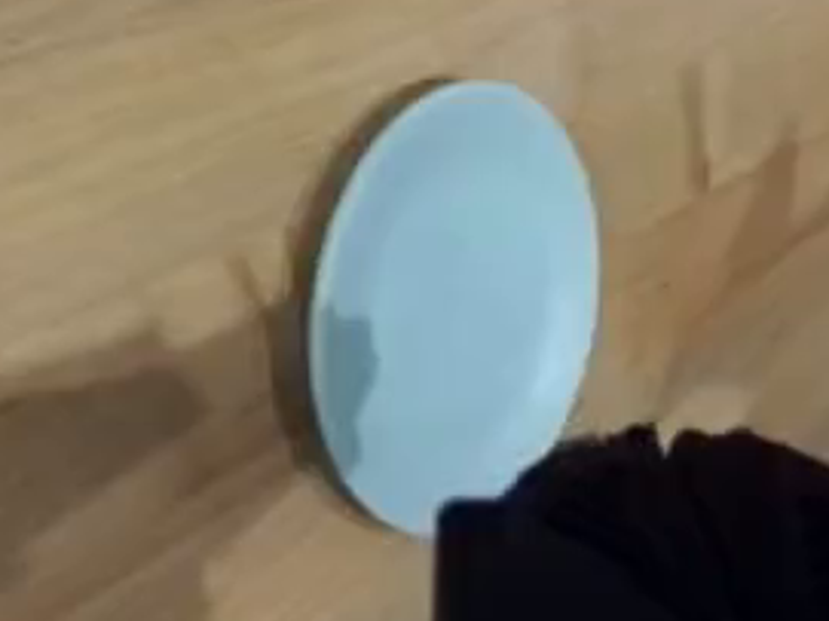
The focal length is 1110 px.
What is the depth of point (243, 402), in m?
0.24
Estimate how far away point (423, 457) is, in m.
0.28
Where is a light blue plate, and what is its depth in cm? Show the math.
Pixel: (457, 264)
Edge pixels: (399, 527), (509, 88)
Apparent span = √((509 - 399)² + (527 - 88)²) = 453 px
Actual span ≈ 11.4 cm
Depth = focal length · actual span / apparent span = 1110 · 11.4 / 453 = 27.9 cm
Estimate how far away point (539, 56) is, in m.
0.30
